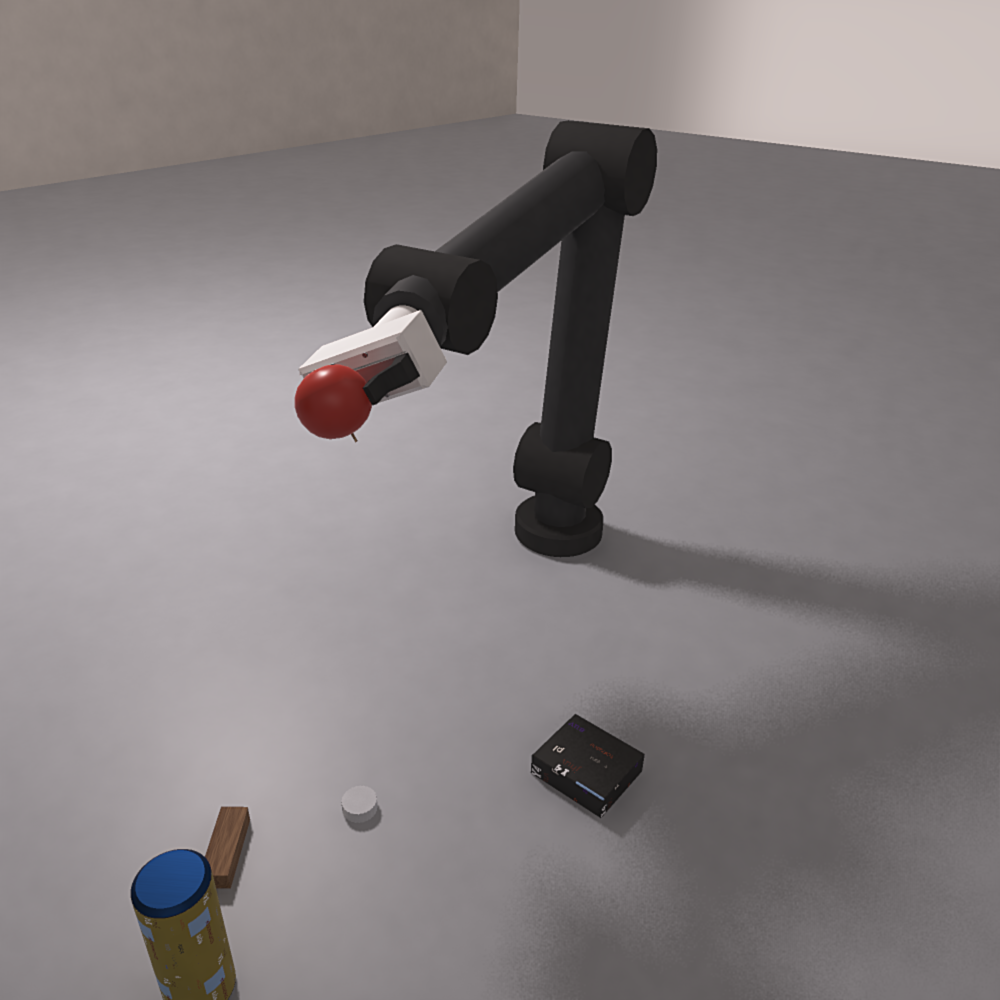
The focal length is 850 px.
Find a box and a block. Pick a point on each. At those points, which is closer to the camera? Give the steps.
Box: pixel (587, 764), depth: about 82.0 cm
Block: pixel (227, 844), depth: about 74.4 cm
Compare the depths: 74.4 < 82.0
Closer to the camera: block
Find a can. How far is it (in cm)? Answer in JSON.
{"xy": [183, 927], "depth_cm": 57.7}
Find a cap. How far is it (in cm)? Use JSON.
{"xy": [359, 804], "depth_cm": 79.1}
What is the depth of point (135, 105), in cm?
336.3
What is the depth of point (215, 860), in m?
0.730
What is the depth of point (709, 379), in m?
1.718
